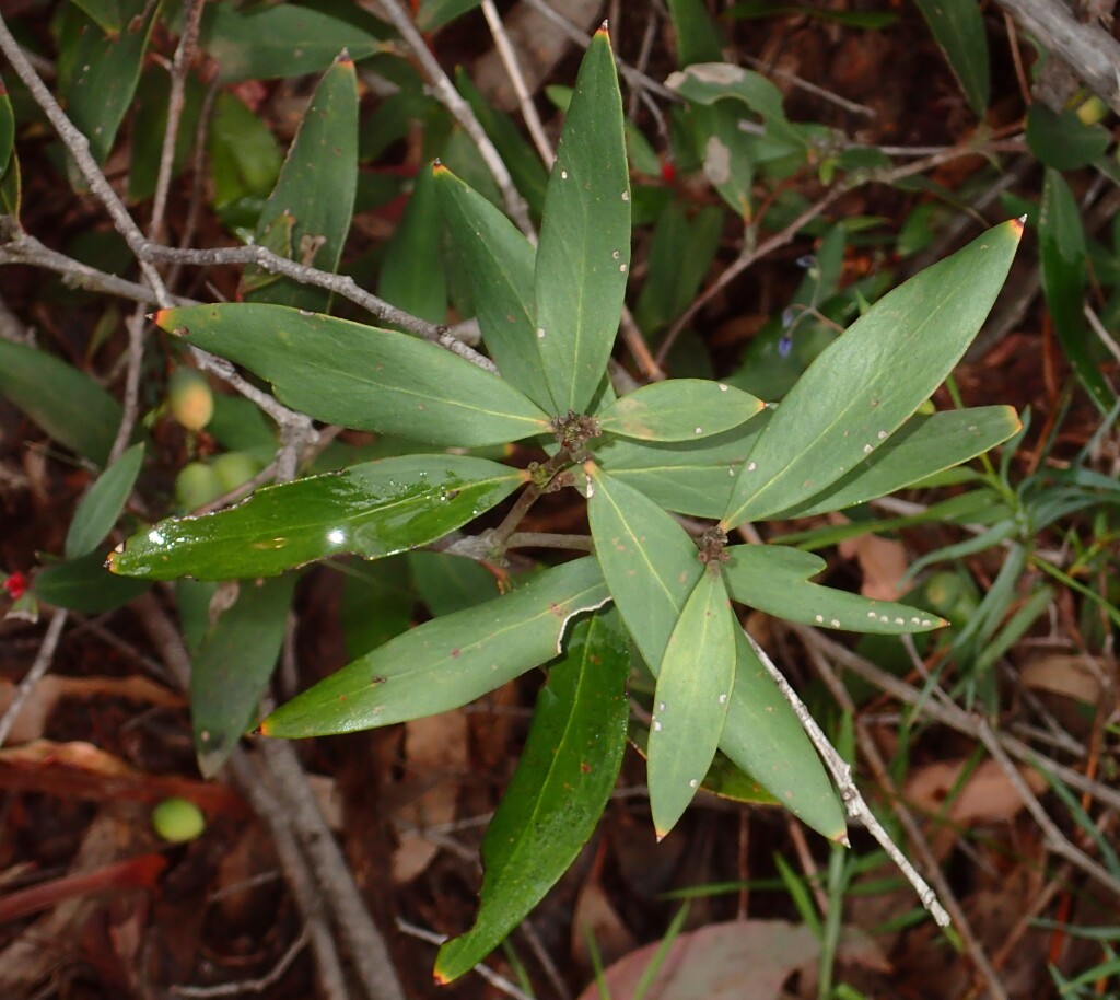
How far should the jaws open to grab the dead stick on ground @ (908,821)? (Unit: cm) About 0.4 centimeters
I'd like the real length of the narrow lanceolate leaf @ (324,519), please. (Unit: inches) About 3.3 inches
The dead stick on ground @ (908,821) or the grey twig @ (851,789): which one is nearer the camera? The grey twig
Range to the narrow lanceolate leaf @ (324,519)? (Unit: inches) About 12.6 inches
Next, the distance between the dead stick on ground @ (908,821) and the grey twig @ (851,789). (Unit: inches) About 7.0 inches
